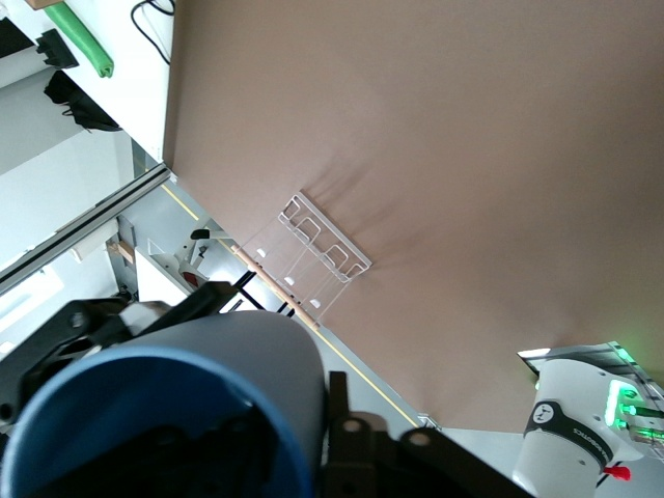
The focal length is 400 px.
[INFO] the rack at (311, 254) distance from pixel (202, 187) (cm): 43
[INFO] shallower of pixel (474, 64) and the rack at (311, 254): pixel (474, 64)
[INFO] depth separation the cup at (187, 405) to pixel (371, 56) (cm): 38
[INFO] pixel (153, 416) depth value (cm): 17
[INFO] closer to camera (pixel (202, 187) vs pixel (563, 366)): pixel (563, 366)
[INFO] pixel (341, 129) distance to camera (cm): 69
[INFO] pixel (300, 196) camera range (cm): 88
